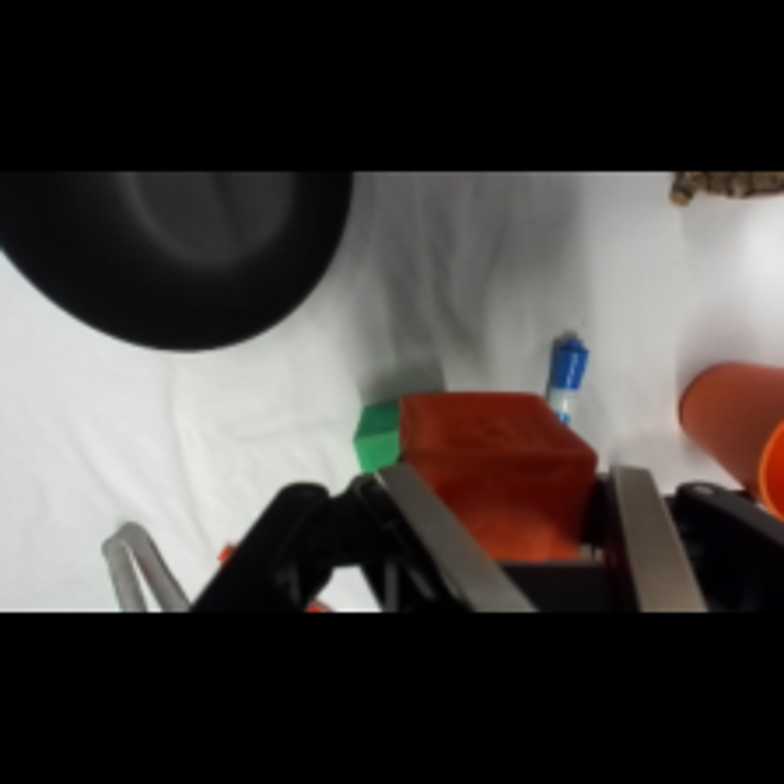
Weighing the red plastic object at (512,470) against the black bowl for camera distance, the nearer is the red plastic object.
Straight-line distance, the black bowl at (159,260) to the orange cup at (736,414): 33.2 centimeters.
